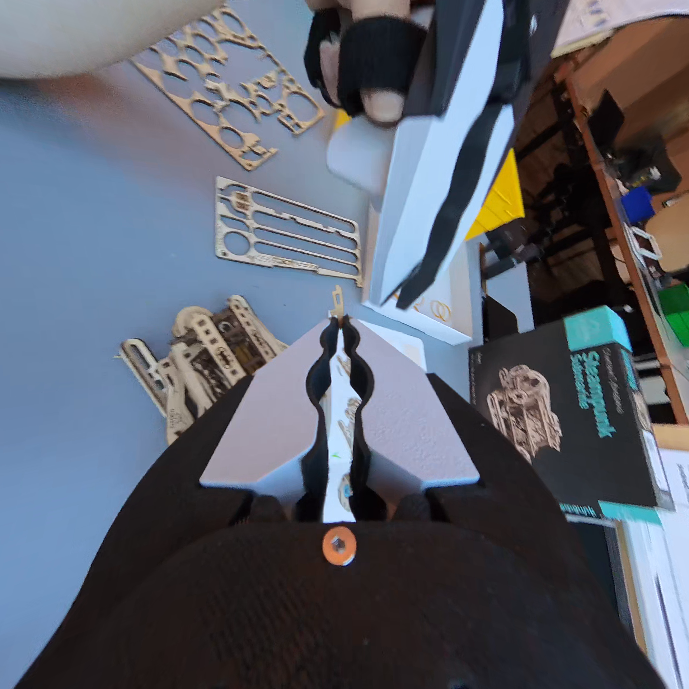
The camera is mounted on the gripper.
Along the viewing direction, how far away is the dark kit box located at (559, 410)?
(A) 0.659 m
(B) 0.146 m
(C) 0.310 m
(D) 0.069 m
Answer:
(C) 0.310 m
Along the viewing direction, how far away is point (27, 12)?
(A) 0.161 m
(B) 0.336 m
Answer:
(A) 0.161 m
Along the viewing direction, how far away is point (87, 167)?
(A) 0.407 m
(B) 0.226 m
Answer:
(B) 0.226 m
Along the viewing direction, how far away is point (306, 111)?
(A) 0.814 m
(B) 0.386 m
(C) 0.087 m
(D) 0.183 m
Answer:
(B) 0.386 m
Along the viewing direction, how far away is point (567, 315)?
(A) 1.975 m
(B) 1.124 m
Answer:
(A) 1.975 m
